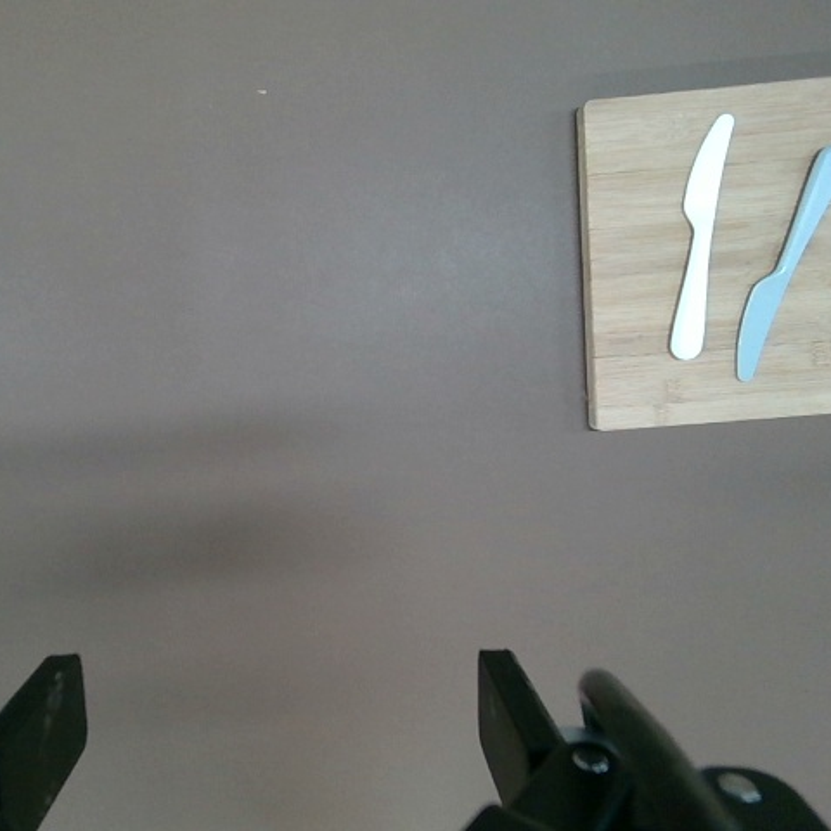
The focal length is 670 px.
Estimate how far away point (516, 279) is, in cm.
50.1
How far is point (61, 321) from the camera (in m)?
0.51
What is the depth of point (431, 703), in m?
0.54
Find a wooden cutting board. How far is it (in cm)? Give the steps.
Position in the image: (637, 142)
Opposite edges: (725, 89), (737, 420)
Apparent span = √((737 - 725)² + (420 - 89)²) = 331 px
Actual span ≈ 23.7 cm
Distance from the camera = focal length · actual span / apparent span = 670 · 23.7 / 331 = 48.0 cm
